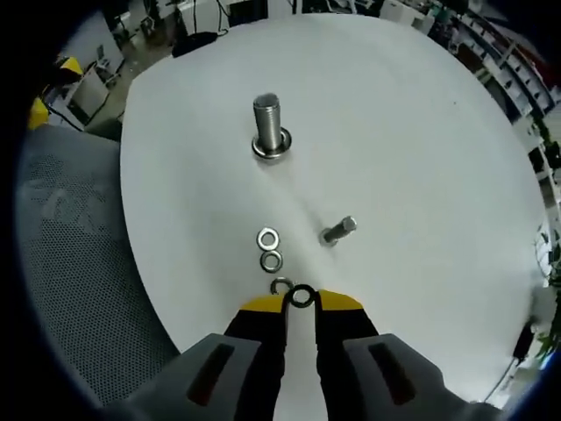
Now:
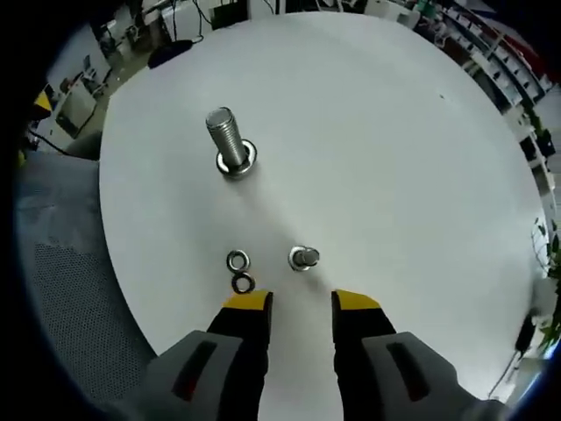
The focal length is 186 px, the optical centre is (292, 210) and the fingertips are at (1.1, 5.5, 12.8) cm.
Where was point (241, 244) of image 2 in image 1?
[271, 223]
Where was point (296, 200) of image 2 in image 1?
[325, 186]
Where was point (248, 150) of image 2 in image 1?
[283, 137]
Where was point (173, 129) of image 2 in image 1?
[204, 114]
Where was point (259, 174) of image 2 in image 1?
[291, 161]
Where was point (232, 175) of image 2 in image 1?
[266, 159]
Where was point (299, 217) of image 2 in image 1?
[327, 200]
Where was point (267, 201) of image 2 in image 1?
[298, 185]
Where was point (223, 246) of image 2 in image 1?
[254, 224]
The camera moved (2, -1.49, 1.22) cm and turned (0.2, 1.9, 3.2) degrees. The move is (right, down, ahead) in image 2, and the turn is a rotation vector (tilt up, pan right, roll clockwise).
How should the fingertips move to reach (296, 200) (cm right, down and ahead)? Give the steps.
Match in image 1: (325, 186)
Lens distortion: small
With the camera's turn undone = (325, 186) rotated by (-0.2, -1.9, -3.2) degrees = (317, 185)
Disparity in x = 317 − 296 = 21 px
Pixels from centre = 317 − 292 = 25 px
Depth = (focal length × move right − pixels from centre × move ahead) / disparity = (186 × 2 − 25 × 1.22) / 21 = (372 − 30.5) / 21 = 341.5 / 21 = 16.3 cm
Right of the camera = (x − centre x) × depth / focal length = (296 − 292) × 16.3 / 186 = 0.4 cm
Down from the camera = (y − centre y) × depth / focal length = (200 − 210) × 16.3 / 186 = -0.9 cm
Offset = (right, down, depth) − fingertips = (0.4, -0.9, 16.3) − (1.1, 5.5, 12.8) = (-0.7, -6.4, 3.5) cm
If I closed now, would that point be between the fingertips? no
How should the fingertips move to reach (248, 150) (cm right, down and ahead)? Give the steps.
Match in image 1: (283, 137)
Lens distortion: small
With the camera's turn undone = (283, 137) rotated by (-0.2, -1.9, -3.2) degrees = (273, 138)
Disparity in x = 273 − 248 = 25 px
Pixels from centre = 273 − 292 = -19 px
Depth = (focal length × move right − pixels from centre × move ahead) / disparity = (186 × 2 − (-19) × 1.22) / 25 = (372 − (-23.18)) / 25 = 395.18 / 25 = 15.8 cm
Right of the camera ≈ -4.0 cm
Down from the camera ≈ -5.4 cm
Offset = (right, down, depth) − fingertips = (-4.0, -5.4, 15.8) − (1.1, 5.5, 12.8) = (-5.1, -10.9, 3.0) cm
If I closed now, would that point be between the fingertips? no
